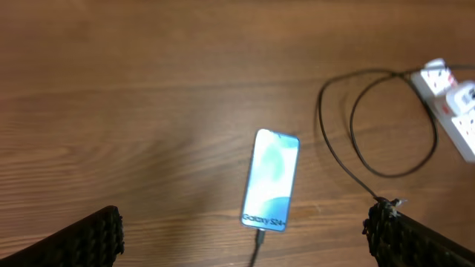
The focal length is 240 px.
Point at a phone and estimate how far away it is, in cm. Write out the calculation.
Pixel: (266, 205)
Opposite edges: (262, 228), (279, 132)
Apparent size = sqrt((279 - 262)**2 + (228 - 132)**2) = 97 px
Actual size ~ 15.8 cm
Depth = focal length * actual size / apparent size = 240 * 15.8 / 97 = 39.1 cm
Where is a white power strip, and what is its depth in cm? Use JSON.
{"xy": [434, 81], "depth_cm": 45.1}
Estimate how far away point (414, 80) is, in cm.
46.6
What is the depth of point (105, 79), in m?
0.385
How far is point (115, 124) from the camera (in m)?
0.379
